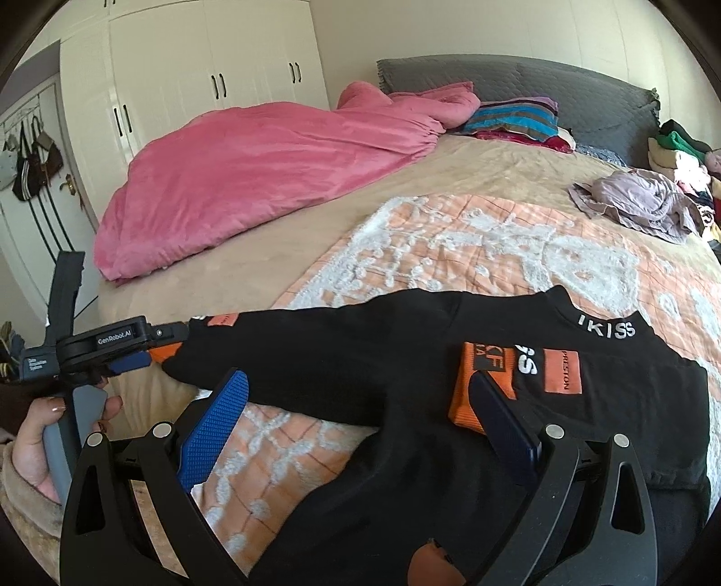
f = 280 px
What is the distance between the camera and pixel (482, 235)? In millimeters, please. About 424 mm.
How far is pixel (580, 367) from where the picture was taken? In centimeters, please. Around 19 cm.
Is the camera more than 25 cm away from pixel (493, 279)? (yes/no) yes
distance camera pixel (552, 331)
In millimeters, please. The camera is 232 mm from pixel (552, 331).
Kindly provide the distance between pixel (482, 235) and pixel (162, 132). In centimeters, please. ~205 cm
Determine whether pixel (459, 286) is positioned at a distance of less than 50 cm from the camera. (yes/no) yes
